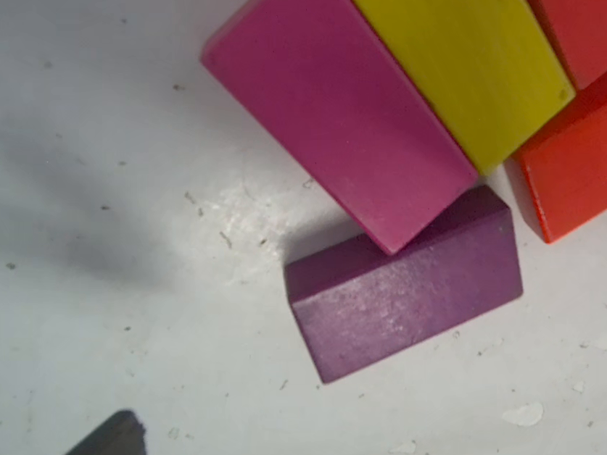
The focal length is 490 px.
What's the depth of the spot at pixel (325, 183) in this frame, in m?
I'd estimate 0.105 m.
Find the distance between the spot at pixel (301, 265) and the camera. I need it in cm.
It's 12.9 cm away.
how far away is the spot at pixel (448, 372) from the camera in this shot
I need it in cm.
Somewhere near 16.0 cm.
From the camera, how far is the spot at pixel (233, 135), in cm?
11.3 cm, roughly.
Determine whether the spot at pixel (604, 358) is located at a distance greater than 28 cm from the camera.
no
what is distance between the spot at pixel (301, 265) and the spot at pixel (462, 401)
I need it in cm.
Somewhere around 8.2 cm.
